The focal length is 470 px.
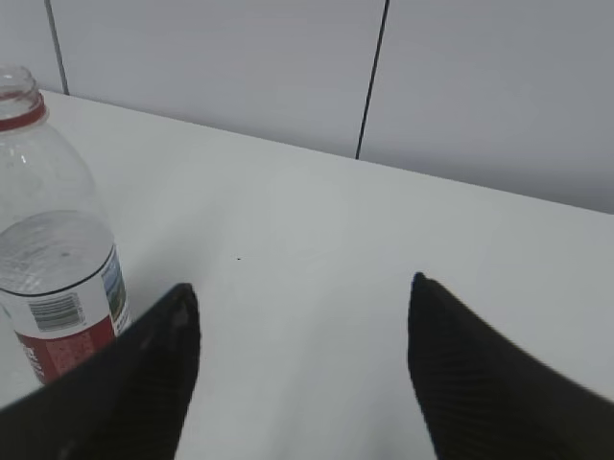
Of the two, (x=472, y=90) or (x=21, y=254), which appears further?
(x=472, y=90)

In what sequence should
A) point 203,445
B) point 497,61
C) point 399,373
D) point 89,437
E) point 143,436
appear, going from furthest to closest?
point 497,61
point 399,373
point 203,445
point 143,436
point 89,437

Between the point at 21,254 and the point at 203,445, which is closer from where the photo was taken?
the point at 21,254

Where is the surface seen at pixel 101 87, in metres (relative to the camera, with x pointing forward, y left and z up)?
(0.634, 0.278, 0.167)

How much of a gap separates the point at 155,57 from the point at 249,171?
19.2 centimetres

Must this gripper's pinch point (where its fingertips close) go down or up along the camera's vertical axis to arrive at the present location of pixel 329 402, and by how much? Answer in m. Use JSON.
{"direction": "down", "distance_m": 0.108}

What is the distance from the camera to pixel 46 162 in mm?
213

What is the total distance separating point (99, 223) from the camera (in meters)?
0.248

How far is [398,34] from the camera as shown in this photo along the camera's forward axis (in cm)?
50.3

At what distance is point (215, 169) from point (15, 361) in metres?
0.278

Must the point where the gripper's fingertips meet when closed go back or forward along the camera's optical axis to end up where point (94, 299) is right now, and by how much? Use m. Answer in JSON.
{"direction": "forward", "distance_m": 0.131}

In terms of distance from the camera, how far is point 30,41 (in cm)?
61.4

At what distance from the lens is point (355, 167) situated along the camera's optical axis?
572 millimetres

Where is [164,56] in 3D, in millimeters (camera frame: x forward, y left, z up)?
(583, 178, 193)

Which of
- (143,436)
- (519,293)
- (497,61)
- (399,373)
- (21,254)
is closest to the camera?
(143,436)

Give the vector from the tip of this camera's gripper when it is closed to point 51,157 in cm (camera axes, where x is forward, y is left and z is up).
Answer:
(9.4, 11.6, 5.0)

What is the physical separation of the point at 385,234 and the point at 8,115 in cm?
35.5

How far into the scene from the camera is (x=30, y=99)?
0.658 feet

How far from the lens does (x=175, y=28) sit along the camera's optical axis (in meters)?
0.557

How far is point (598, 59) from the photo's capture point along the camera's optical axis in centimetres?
47.8

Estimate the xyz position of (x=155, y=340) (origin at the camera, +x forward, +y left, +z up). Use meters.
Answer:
(0.090, 0.029, -0.024)

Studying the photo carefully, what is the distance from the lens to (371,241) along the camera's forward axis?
1.540 feet

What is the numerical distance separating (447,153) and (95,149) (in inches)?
16.55

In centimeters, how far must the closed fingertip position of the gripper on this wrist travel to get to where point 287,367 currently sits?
24.8

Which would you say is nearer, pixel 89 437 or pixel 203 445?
pixel 89 437

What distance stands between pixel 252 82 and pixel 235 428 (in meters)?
0.401

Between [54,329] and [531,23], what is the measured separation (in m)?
0.485
